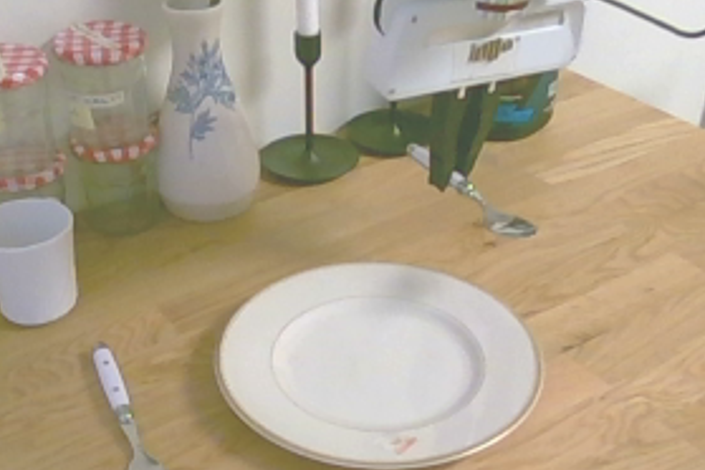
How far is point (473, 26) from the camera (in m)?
0.76
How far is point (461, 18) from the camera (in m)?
0.74
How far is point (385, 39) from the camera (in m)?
0.73
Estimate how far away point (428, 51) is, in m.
0.74
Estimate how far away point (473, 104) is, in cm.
81.3
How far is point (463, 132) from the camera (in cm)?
82.1
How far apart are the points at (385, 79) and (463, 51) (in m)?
0.07
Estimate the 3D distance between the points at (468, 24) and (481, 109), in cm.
8.6
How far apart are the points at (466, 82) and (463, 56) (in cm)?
2.3
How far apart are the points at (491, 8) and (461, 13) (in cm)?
2.4
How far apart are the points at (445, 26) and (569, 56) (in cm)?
14.2
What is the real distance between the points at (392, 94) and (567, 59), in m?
0.18
